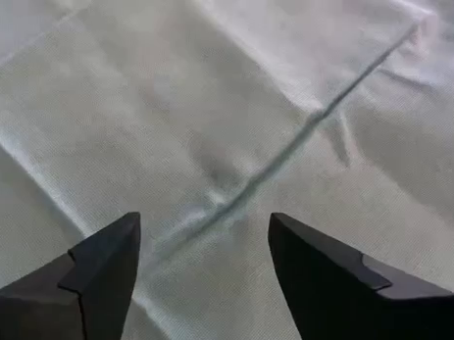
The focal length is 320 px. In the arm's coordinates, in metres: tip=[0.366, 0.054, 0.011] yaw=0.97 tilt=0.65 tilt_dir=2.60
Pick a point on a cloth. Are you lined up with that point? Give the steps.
Cloth: pixel (203, 113)
Going straight down, the gripper lands at: (213, 238)
Error right in the picture ≈ -0.003 m
Error up in the picture ≈ 0.056 m
Picture right, in the arm's axes = (cos(yaw), sin(yaw)) = (cos(0.97), sin(0.97)) = (0.565, 0.825)
Picture up, in the arm's axes = (-sin(yaw), cos(yaw)) = (-0.825, 0.565)
Move = error right × picture right + error up × picture up = -0.003 × (0.565, 0.825) + 0.056 × (-0.825, 0.565) = (-0.048, 0.029) m
Goal = tip + move = (0.366, 0.054) + (-0.048, 0.029) = (0.318, 0.083) m
Distance to move = √((-0.048)² + 0.029²) = 0.056 m
Lined up (within 0.02 m)? 0.056 ≥ 0.02, so no
